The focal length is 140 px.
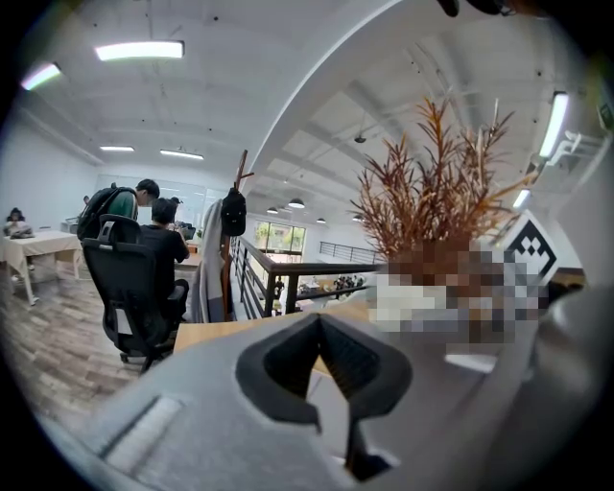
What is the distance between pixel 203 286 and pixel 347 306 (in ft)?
3.02

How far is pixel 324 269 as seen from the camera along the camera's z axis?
3.366ft

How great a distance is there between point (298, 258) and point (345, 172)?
4179mm

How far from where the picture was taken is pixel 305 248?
669.7 cm

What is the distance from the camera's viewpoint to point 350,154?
11.256 feet

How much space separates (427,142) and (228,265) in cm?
401.0

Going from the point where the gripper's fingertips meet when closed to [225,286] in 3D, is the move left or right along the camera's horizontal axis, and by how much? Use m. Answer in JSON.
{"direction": "left", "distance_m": 0.568}

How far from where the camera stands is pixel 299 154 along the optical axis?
3.87 meters

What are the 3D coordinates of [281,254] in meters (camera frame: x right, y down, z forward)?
(-1.371, 0.506, 6.555)

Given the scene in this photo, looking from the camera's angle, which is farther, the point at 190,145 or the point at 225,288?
the point at 190,145

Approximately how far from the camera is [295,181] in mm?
5274

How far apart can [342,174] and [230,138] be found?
3.63 meters

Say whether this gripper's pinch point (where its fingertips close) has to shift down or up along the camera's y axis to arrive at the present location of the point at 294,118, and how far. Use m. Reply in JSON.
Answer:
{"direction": "up", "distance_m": 1.077}

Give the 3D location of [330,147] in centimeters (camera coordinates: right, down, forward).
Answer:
(49.7, -252.3, 335.6)

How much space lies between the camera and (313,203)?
6598 millimetres

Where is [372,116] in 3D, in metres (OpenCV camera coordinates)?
(1.056, -2.198, 1.906)

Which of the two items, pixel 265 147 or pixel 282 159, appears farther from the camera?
pixel 282 159

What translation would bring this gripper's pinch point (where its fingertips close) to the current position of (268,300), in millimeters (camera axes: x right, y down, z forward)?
(-272, 296, 721)

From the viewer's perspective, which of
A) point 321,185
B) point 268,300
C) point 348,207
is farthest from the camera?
point 348,207

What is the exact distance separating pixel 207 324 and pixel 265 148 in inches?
68.19

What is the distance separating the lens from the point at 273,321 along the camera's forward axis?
641 millimetres

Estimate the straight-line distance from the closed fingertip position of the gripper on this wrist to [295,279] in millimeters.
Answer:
830

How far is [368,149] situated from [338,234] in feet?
13.02

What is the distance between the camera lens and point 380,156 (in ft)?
11.16

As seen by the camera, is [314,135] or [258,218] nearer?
[314,135]

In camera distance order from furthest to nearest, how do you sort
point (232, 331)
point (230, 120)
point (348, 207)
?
point (348, 207), point (230, 120), point (232, 331)

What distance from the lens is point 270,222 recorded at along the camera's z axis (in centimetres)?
634.3
